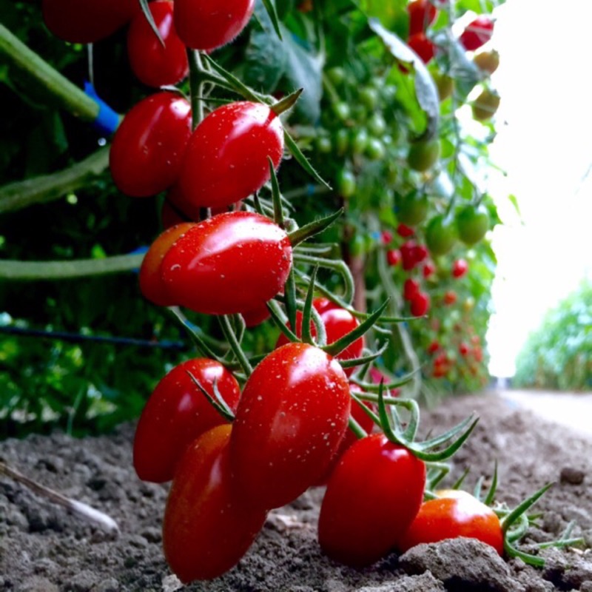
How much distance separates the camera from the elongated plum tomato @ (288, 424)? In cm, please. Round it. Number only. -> 29
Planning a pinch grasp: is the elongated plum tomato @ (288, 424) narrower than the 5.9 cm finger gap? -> yes
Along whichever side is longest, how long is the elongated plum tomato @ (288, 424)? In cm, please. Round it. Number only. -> 5
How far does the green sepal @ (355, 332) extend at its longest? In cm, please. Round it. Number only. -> 2
